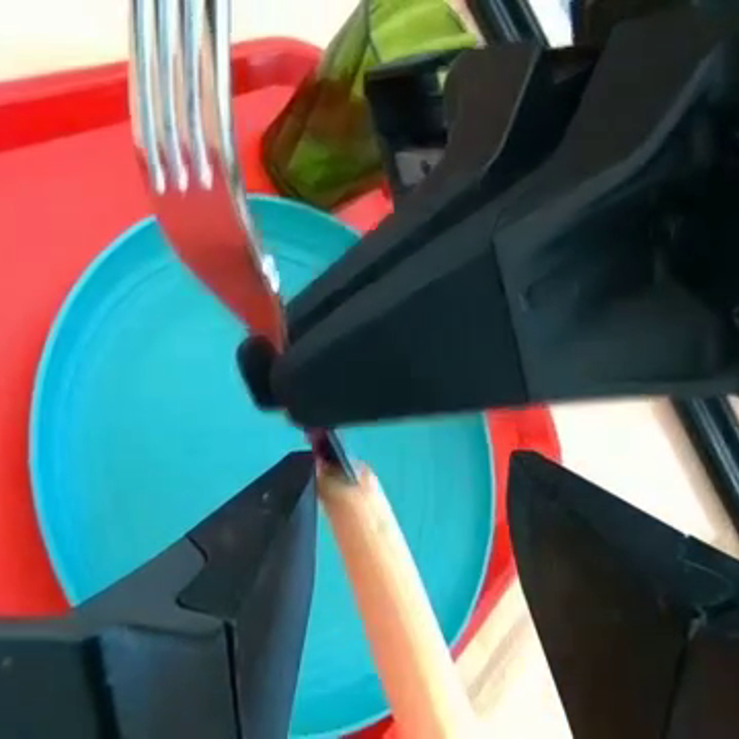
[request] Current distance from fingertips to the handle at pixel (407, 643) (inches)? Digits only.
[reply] 1
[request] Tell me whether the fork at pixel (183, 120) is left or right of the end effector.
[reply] left
